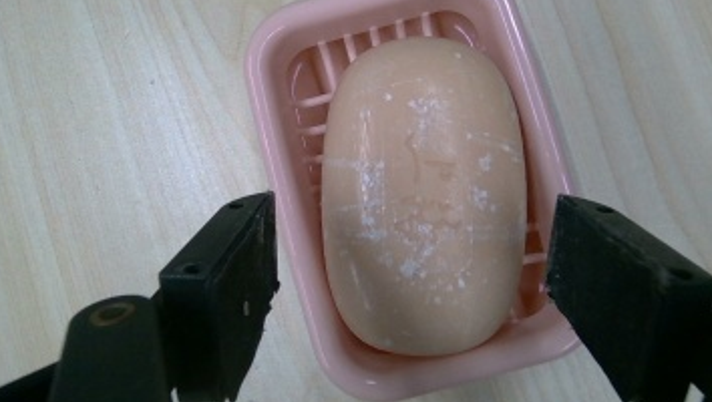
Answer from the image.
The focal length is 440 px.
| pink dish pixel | x=276, y=69 |
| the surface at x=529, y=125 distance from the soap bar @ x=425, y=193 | 4 cm. |
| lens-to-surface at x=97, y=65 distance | 17 cm. |
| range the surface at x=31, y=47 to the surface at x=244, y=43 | 9 cm. |
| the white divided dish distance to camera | Not visible. |
